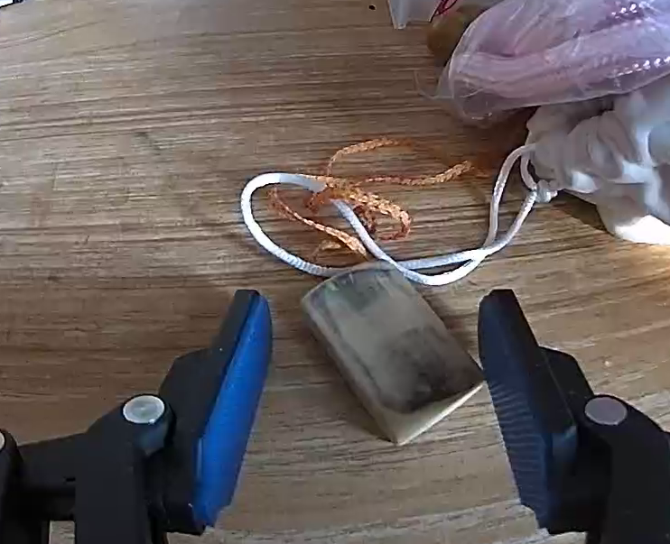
At which pixel can you see a small worn rectangular block, and how far away, in meters?
(391,363), 0.12 m
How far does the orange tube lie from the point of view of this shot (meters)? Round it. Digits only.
not in view
Camera-to-wooden desk at (107,169) range (meters)? Round it. Digits only.
0.17
